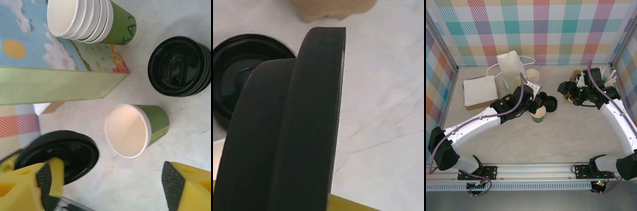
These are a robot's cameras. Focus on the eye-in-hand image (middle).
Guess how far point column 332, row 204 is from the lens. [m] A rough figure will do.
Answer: around 0.08m
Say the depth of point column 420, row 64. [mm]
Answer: around 415mm
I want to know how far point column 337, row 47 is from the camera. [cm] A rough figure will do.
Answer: around 8cm
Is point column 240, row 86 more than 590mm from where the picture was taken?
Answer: no
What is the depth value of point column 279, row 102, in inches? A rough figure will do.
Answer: around 3in
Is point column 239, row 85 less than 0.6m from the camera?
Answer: yes
